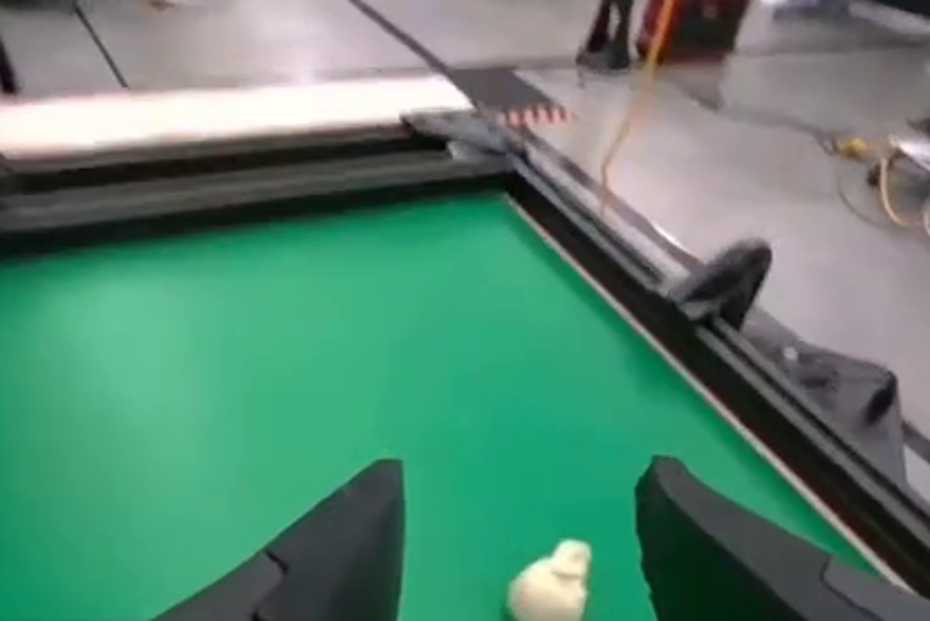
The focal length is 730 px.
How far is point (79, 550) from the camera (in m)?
0.23
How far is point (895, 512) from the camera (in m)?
0.27
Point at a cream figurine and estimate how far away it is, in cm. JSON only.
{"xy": [550, 595], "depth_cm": 22.4}
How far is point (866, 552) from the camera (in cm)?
26.9
